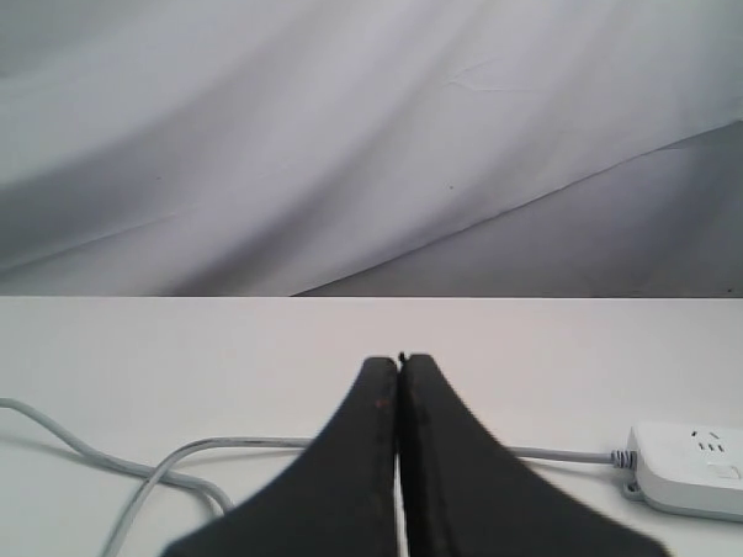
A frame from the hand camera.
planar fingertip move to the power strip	21.0 cm right, 19.6 cm down
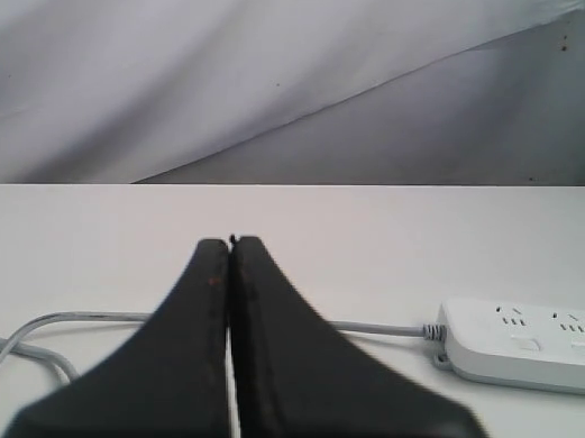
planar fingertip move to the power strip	20.6 cm right, 19.6 cm down
